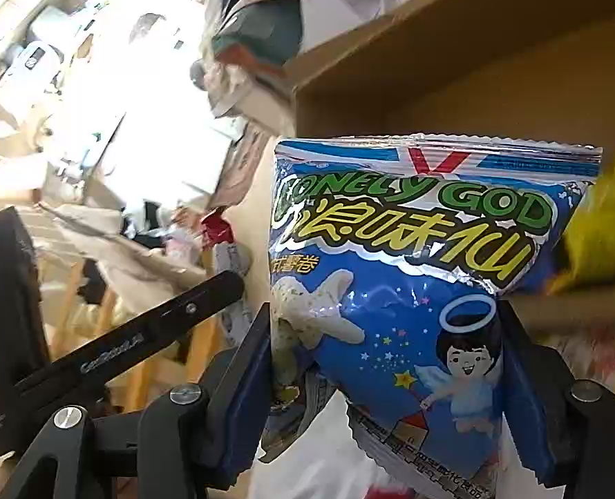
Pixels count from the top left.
Q: Estimate the distance that separates the point at (359, 247) and the blue chip bag at (417, 289). Answer in cm. Answer in a sentence.
A: In the real scene, the point at (359, 247) and the blue chip bag at (417, 289) are separated by 1.9 cm, point to point.
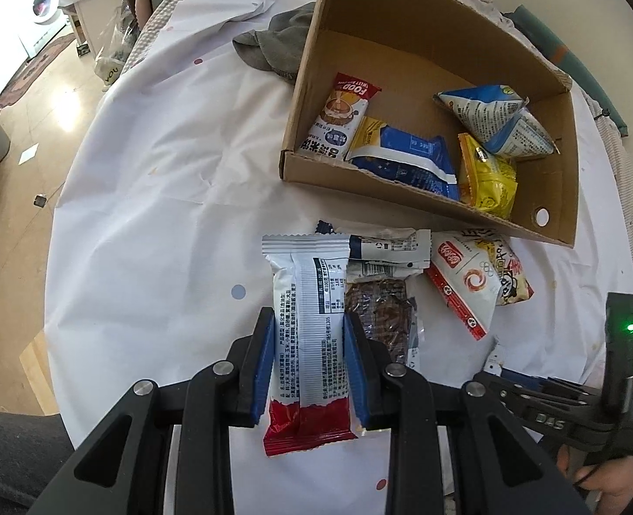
Q: Estimate the distance that separates the grey garment at (280, 43) and the point at (530, 248). Answer in cm. Answer in a sentence.
A: In the real scene, the grey garment at (280, 43) and the point at (530, 248) are separated by 37.7 cm, point to point.
